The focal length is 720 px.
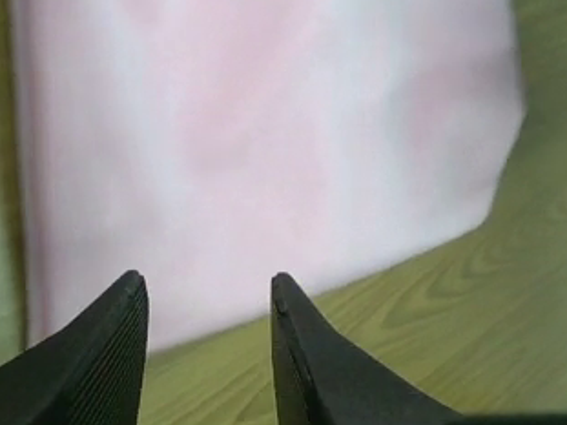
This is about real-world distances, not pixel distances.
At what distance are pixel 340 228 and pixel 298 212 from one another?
0.03 metres

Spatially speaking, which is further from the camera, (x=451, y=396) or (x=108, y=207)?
(x=451, y=396)

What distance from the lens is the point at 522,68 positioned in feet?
1.33

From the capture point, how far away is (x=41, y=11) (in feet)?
0.65

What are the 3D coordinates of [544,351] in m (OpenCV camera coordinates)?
(0.167, 0.089, 0.473)

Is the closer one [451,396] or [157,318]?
[157,318]

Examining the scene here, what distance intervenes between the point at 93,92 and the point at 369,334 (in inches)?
7.13

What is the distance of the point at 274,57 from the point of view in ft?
0.81

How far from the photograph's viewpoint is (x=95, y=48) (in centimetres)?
21.1

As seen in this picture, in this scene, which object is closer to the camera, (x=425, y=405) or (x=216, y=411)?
(x=425, y=405)

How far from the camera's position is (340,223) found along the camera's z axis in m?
0.30

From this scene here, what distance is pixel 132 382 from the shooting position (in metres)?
0.12

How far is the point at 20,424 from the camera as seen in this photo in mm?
71

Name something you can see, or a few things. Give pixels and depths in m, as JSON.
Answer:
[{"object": "pink t-shirt", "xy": [248, 24], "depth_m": 0.237}]

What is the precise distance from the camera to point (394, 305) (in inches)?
13.62

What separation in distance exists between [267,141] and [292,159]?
1.6 centimetres

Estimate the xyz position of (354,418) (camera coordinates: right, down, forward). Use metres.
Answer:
(0.007, 0.021, 0.075)

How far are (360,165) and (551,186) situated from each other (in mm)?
201
